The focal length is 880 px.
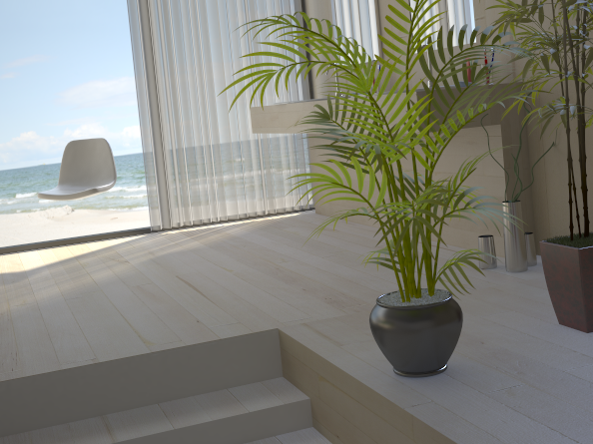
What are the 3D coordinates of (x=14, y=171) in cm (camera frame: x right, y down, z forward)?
(-486, -89, 1543)

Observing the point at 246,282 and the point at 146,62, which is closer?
the point at 246,282

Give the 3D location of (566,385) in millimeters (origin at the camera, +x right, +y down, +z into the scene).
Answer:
(682, 412, 2244)

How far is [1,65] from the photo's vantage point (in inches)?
598

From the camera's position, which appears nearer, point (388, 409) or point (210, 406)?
point (388, 409)

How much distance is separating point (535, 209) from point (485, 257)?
37cm

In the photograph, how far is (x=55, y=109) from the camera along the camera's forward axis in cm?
1551

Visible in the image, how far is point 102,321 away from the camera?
350 centimetres

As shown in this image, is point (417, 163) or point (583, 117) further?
point (417, 163)

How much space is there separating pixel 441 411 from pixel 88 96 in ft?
46.9

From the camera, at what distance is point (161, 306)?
12.0 feet

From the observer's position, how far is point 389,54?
2.27 metres

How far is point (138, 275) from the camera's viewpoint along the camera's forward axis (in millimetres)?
4417

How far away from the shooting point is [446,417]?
6.95ft

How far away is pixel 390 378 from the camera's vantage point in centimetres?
245

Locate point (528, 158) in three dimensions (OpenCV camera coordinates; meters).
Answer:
(1.03, -0.28, 3.86)

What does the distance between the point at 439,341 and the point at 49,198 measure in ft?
10.9

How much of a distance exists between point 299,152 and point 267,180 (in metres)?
0.30

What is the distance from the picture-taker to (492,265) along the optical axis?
3723 mm

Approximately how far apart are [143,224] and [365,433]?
1392cm

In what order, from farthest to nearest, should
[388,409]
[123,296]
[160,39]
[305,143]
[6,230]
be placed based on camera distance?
[6,230] > [305,143] > [160,39] > [123,296] > [388,409]

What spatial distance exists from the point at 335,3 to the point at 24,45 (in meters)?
11.0

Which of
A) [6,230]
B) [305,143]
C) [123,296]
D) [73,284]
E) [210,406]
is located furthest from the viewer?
[6,230]
